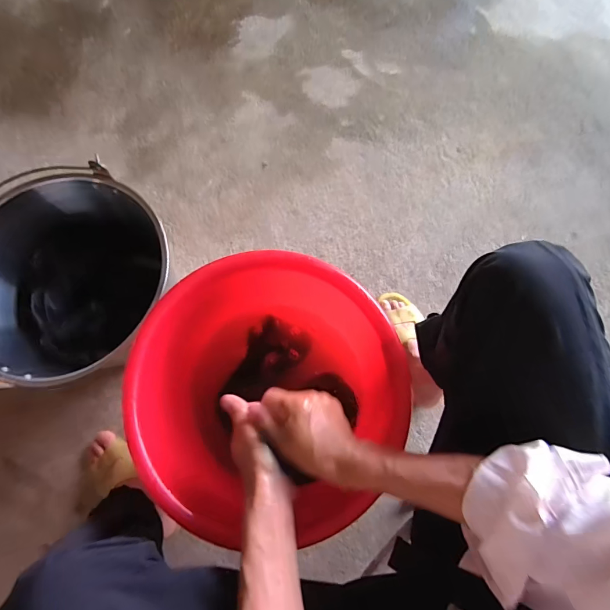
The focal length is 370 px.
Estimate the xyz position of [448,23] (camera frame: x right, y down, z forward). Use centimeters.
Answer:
(39.5, -77.7, 101.0)

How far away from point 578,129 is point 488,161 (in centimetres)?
26.5

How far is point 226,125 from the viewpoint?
0.95 meters

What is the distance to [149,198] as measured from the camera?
89.4 centimetres

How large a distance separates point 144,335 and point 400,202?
685 millimetres

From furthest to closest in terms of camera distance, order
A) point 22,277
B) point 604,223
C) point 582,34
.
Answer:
1. point 582,34
2. point 604,223
3. point 22,277

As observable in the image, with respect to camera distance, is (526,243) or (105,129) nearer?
(526,243)

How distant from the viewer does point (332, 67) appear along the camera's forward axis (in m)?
0.99

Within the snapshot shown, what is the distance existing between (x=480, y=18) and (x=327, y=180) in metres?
0.65

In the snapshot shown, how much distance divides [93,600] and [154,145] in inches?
36.70

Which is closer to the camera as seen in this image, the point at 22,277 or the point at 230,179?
the point at 22,277

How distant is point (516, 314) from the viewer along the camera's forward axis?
34.3 cm

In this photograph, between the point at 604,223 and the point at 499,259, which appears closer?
the point at 499,259

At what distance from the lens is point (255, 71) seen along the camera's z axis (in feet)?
3.22

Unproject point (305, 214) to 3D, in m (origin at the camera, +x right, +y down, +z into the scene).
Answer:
(0.001, -0.223, 0.897)

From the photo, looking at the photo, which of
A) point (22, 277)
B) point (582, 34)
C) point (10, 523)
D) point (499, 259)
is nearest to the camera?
point (499, 259)

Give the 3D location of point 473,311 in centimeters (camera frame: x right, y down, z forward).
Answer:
(17.6, 0.6, 38.3)

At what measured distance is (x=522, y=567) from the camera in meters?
0.28

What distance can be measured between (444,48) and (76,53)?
1004 mm

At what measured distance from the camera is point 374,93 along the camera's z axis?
0.96 meters

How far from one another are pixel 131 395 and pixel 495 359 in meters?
0.42

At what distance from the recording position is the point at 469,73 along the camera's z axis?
3.239ft

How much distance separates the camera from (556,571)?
27.6 cm
